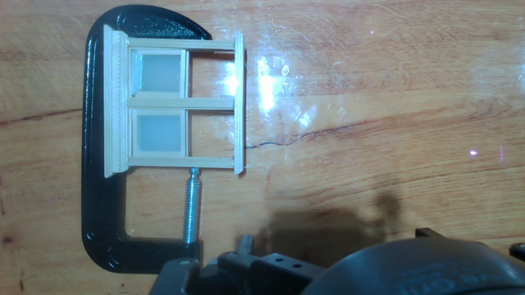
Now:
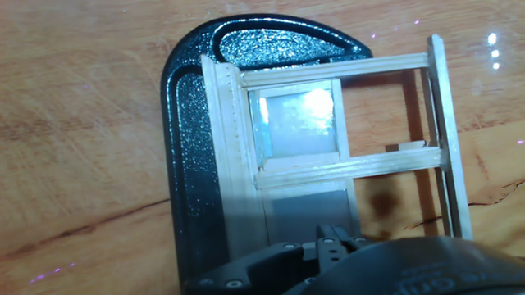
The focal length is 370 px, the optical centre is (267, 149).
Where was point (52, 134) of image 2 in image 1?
[25, 60]
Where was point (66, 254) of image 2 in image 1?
[24, 130]
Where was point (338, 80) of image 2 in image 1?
[184, 50]
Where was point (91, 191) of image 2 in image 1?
[42, 96]
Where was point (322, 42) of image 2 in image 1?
[184, 27]
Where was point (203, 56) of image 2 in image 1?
[105, 25]
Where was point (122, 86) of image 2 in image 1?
[68, 38]
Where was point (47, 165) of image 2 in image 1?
[21, 78]
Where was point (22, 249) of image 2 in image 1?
[1, 123]
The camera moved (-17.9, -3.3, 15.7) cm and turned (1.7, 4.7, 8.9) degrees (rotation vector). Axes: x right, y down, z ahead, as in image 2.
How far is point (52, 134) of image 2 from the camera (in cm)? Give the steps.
Match in image 1: (25, 60)
Lens distortion: small
Without the rotation = (25, 60) rotated by (-1.7, -4.7, -8.9) degrees = (-30, 109)
Parallax in x = -30 − 52 = -82 px
Pixels from centre = -30 − 267 = -297 px
Depth = (focal length × move right − pixels from centre × move ahead) ÷ parallax = (370 × (-17.9) − (-297) × 15.7) ÷ (-82) = (-6623 − (-4662.9)) ÷ (-82) = -1960.1 ÷ (-82) = 23.9 cm
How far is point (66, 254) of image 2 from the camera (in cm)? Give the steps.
Match in image 1: (24, 130)
Lens distortion: small
Without the rotation = (24, 130) rotated by (-1.7, -4.7, -8.9) degrees = (-21, 183)
Parallax in x = -21 − 66 = -87 px
Pixels from centre = -21 − 267 = -288 px
Depth = (focal length × move right − pixels from centre × move ahead) ÷ parallax = (370 × (-17.9) − (-288) × 15.7) ÷ (-87) = (-6623 − (-4521.6)) ÷ (-87) = -2101.4 ÷ (-87) = 24.2 cm
